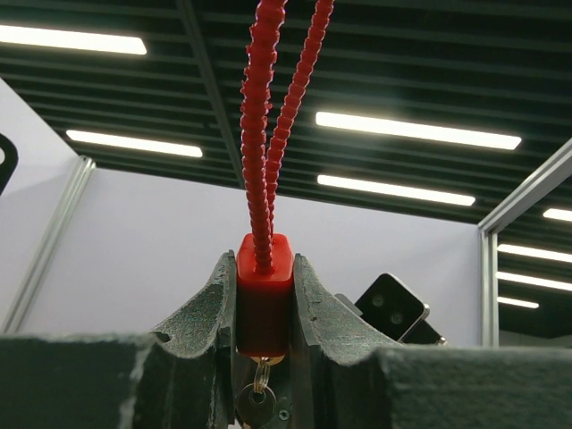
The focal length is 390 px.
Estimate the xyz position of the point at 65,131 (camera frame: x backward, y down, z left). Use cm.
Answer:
(-307.4, -67.5, 179.7)

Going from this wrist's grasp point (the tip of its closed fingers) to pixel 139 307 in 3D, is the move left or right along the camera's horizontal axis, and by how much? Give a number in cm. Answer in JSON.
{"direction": "left", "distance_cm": 32.4}

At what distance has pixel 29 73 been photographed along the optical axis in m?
2.54

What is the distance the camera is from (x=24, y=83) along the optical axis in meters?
2.65

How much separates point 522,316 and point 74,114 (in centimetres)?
570.2

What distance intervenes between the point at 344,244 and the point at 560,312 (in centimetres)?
527.5

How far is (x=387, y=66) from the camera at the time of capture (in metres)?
2.04

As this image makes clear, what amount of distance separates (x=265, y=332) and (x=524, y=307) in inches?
229.98

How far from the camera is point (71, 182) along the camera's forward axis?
0.97m

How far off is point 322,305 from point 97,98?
2961 mm

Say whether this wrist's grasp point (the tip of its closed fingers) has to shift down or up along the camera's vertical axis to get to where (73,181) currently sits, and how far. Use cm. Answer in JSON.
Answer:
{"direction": "up", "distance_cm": 10.3}

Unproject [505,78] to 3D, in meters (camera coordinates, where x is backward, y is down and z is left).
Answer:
(-1.966, -0.684, -1.099)

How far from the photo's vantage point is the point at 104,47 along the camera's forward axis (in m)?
2.11

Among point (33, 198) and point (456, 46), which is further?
point (456, 46)

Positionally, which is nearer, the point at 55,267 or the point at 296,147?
the point at 55,267

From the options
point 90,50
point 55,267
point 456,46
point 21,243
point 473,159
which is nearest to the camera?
point 21,243

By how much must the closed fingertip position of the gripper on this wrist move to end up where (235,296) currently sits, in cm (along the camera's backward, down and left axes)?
(3.6, 0.5, 0.8)

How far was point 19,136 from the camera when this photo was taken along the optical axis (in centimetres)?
79.7

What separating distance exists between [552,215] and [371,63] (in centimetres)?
196.7

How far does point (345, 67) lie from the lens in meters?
2.06

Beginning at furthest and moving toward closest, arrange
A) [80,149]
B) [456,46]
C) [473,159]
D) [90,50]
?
[80,149]
[473,159]
[90,50]
[456,46]

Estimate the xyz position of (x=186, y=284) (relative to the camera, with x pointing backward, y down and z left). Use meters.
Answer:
(-0.877, 0.161, 0.229)

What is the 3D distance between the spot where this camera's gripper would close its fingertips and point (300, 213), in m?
0.79

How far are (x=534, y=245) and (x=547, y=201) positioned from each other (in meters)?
0.85

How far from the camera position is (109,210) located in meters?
0.96

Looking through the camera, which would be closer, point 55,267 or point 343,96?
point 55,267

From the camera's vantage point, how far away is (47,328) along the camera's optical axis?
2.775 ft
